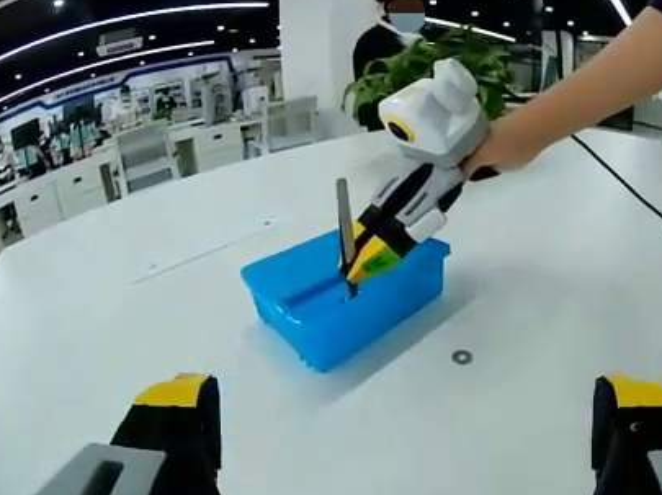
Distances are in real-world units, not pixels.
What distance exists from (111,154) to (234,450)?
8.258 feet

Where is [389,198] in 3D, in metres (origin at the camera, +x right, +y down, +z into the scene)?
(0.054, -0.045, 0.312)

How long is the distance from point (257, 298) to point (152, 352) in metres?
0.132

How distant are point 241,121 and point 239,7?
3157 millimetres

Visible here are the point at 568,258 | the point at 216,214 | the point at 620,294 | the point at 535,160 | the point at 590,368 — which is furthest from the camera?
the point at 535,160

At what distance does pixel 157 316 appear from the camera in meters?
0.354

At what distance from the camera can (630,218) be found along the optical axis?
0.406 metres

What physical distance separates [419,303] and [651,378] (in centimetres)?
22.4

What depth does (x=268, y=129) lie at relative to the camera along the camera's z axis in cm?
254.8

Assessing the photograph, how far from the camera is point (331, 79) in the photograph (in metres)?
3.066

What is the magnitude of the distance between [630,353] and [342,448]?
241 mm

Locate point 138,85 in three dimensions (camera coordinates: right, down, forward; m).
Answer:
(-3.446, -2.588, 4.753)

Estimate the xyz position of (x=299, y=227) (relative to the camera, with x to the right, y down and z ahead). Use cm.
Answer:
(-4.8, -3.0, 53.3)

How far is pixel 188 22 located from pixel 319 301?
615.8cm

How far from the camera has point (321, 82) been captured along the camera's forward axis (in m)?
3.179

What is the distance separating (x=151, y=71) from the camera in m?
4.790

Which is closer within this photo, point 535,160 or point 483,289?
point 483,289

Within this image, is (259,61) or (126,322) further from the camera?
(259,61)

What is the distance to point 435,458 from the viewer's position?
0.177 metres

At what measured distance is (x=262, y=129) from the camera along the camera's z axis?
8.882ft

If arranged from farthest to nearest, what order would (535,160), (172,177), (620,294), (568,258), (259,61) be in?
(259,61), (172,177), (535,160), (568,258), (620,294)

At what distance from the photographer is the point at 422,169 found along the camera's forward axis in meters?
0.305

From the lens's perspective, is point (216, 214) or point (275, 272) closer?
point (275, 272)
